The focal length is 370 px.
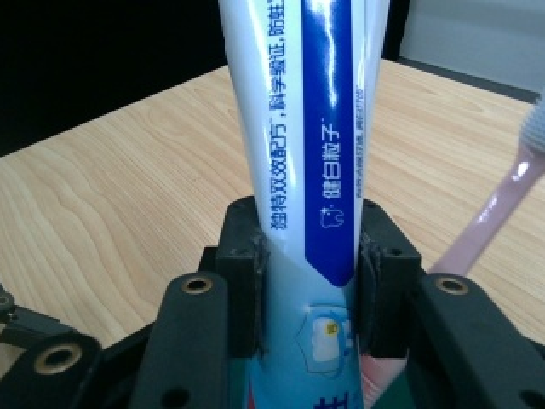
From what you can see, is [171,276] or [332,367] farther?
[171,276]

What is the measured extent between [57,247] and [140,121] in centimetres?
17.5

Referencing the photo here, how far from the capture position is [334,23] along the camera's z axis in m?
0.071

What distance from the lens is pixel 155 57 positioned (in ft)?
2.375

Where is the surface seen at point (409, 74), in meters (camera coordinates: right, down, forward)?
(0.153, -0.146, 0.414)

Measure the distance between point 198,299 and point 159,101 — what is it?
1.324ft

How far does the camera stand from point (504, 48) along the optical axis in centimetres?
127.6

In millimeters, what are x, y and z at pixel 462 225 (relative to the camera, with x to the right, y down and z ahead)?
(127, 14, 249)

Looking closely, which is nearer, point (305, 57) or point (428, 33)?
point (305, 57)

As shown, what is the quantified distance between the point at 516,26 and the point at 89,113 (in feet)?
4.376

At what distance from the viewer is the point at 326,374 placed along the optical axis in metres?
0.074

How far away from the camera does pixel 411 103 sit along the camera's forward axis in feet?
1.214

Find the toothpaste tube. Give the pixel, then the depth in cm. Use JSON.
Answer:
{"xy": [309, 154], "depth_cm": 7.6}

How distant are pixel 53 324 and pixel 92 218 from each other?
0.381 feet

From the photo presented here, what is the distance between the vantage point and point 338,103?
0.074 m

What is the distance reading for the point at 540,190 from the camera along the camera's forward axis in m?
0.266

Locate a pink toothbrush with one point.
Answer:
[544, 154]

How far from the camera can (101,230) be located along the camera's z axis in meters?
0.278
